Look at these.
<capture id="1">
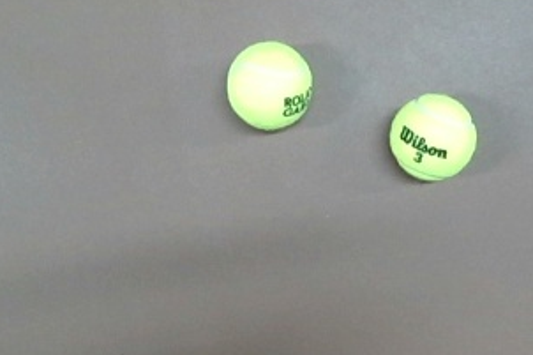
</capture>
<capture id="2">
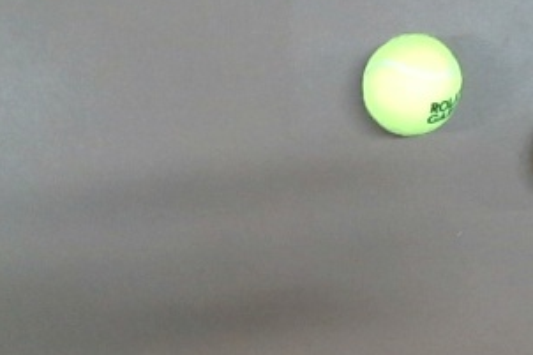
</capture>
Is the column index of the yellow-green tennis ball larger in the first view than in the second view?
No
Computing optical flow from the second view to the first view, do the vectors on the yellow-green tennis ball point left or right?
Left
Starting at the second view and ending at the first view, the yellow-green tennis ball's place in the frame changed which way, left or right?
Left
